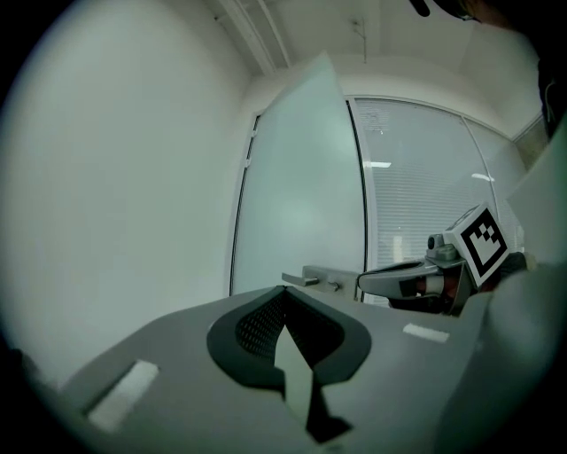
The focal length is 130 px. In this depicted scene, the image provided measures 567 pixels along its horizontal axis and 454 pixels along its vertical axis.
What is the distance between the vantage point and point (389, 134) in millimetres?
663

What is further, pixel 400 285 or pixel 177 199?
pixel 177 199

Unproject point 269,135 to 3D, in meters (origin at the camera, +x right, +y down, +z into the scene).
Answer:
(-0.121, -0.742, 0.977)

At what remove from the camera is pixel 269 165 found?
0.924 m

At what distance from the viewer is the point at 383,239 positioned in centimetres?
61.5

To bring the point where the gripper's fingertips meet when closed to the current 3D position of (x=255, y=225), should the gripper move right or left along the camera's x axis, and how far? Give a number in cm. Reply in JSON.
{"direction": "left", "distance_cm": 19.9}

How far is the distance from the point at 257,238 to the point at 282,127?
910 millimetres

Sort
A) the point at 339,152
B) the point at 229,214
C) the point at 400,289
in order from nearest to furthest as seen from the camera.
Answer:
the point at 400,289, the point at 339,152, the point at 229,214

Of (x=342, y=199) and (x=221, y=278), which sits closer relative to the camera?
(x=342, y=199)

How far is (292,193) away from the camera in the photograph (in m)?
0.832

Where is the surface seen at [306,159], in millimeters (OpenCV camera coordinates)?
(152, -447, 843)

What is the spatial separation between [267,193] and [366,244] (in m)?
0.676

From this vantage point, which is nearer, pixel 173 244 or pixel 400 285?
pixel 400 285

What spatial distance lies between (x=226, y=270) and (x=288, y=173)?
0.788m

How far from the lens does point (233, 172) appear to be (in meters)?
0.984

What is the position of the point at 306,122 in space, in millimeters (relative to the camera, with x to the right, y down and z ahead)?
(177, -804, 892)

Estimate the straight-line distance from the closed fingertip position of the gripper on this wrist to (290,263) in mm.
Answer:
678

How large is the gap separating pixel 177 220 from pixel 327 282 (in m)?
0.831

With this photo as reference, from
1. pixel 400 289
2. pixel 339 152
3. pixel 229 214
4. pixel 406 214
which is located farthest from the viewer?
pixel 229 214

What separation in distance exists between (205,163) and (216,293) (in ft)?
3.041

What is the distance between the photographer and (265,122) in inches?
40.24

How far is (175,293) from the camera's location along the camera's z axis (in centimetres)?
62.3

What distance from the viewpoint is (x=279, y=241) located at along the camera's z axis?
807 millimetres

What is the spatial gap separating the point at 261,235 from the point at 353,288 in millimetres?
663

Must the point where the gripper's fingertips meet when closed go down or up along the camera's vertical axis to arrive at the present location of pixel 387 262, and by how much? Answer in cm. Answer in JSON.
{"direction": "down", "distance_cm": 14.6}

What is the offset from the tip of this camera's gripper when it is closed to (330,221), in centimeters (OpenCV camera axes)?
(25.1, -7.6, 62.7)

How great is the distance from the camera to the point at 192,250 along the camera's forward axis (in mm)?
758
